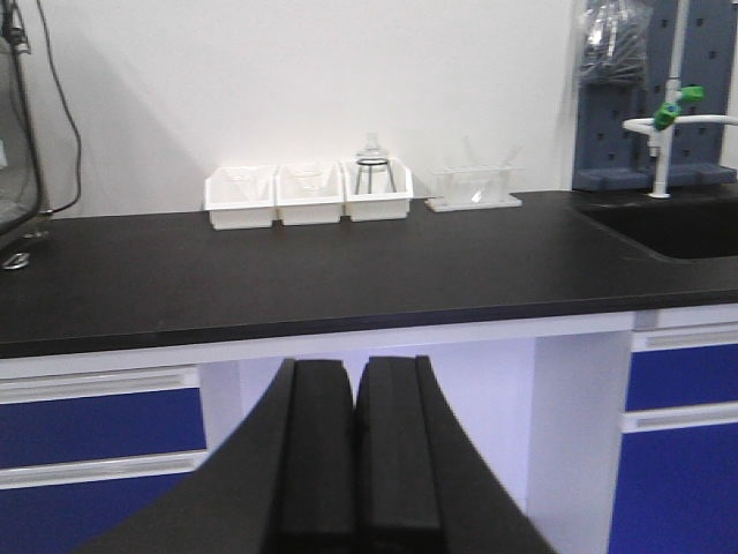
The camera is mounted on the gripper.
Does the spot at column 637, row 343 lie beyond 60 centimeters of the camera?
yes
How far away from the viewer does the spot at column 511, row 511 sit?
Roughly 7 centimeters from the viewpoint.
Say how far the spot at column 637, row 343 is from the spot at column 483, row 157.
I'd say 73 centimeters.
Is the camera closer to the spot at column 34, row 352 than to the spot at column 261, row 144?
yes
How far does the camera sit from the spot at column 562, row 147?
150 centimeters from the camera.
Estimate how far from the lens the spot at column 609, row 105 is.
Somewhere near 145 centimeters.
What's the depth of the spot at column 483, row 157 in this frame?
The camera is 150 centimeters from the spot at column 483, row 157.
